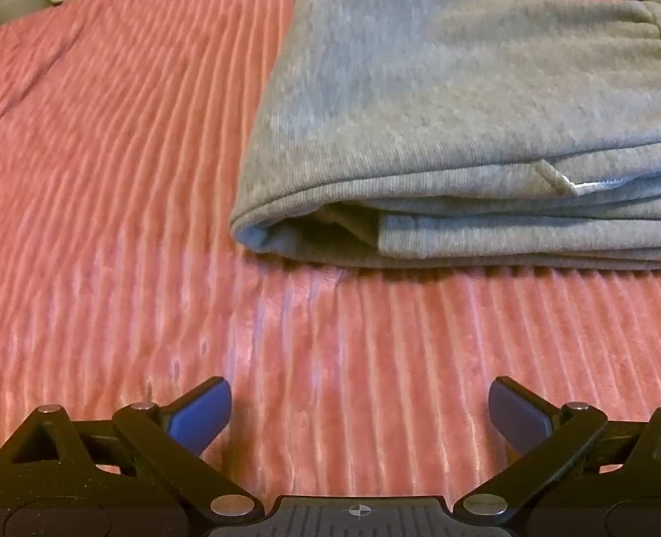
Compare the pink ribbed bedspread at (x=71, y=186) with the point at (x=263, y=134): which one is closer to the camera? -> The point at (x=263, y=134).
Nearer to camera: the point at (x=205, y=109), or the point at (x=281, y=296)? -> The point at (x=281, y=296).
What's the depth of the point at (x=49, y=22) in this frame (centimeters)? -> 40.0 centimeters.
